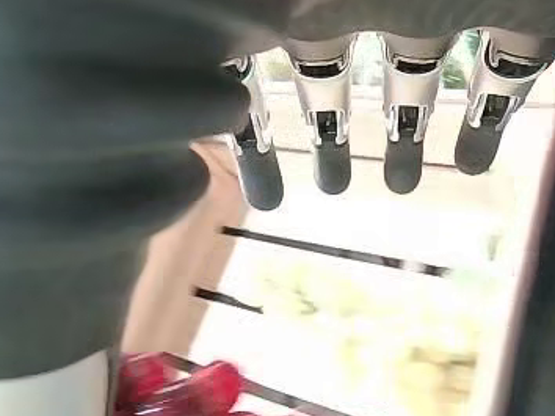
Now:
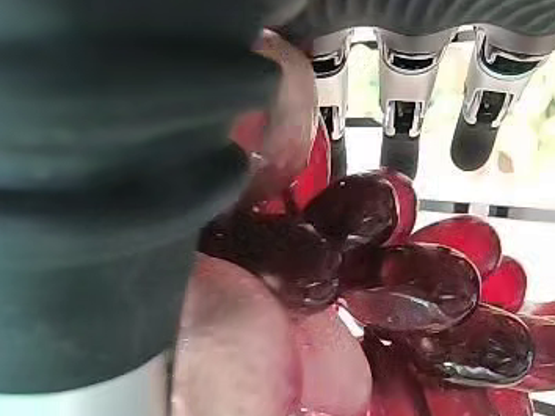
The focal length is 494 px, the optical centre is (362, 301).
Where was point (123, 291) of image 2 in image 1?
on the gripper
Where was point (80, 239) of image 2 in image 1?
on the gripper
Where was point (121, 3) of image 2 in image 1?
on the gripper
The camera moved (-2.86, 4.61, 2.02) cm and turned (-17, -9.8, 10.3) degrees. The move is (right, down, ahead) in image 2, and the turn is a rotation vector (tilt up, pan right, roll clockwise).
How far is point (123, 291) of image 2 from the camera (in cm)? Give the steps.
Same point in image 1: it moves with the camera, so can't triangulate
Estimated depth ≈ 7.1 cm
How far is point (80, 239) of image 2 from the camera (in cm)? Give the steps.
Same point in image 1: it moves with the camera, so can't triangulate
Estimated depth ≈ 6.1 cm
